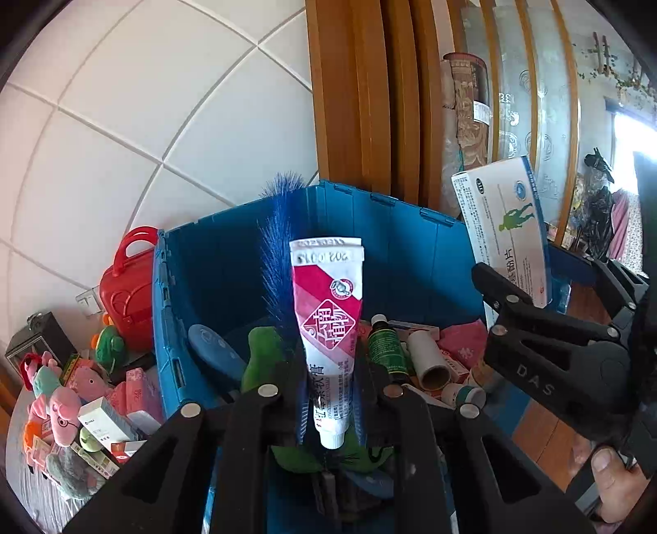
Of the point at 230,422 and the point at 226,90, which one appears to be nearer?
the point at 230,422

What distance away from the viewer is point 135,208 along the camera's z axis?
1.706 feet

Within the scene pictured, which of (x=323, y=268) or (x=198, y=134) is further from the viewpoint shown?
(x=198, y=134)

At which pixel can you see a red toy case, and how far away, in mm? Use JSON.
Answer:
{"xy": [127, 287], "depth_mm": 452}

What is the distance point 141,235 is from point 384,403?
617 mm

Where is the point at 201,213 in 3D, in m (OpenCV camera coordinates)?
(-0.363, -0.182, 0.646)

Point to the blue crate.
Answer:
(411, 246)

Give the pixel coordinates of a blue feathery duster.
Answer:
(279,254)

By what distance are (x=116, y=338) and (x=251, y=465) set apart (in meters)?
0.660

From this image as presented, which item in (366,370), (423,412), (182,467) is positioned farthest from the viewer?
(366,370)

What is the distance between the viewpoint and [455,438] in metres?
0.059

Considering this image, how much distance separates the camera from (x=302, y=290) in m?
0.085

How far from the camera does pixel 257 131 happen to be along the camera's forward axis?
63.3 centimetres

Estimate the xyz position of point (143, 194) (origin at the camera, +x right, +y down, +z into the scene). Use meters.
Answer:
(-0.496, -0.223, 0.519)

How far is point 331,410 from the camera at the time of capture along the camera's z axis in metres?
0.100

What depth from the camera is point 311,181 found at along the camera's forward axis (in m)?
0.803

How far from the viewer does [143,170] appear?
0.492 meters

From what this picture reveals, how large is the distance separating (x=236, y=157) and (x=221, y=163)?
0.152 feet

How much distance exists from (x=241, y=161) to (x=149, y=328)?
0.521 metres

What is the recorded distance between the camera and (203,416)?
2.60 inches
